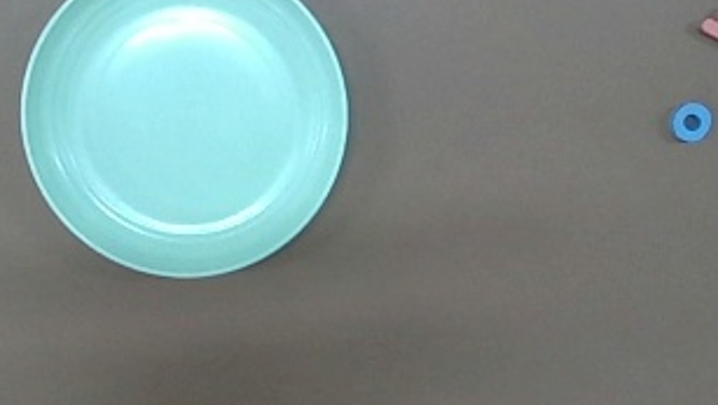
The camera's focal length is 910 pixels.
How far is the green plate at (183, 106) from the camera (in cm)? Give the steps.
Real size ≈ 19.7 cm
Edge pixels: (22, 114), (347, 114)
Size in pixels = 347 − 22 = 325 px
Distance = focal length × real size / size in pixels = 910 × 19.7 / 325 = 55.2 cm
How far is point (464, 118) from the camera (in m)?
0.58
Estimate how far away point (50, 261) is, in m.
0.58
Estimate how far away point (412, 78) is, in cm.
57.6
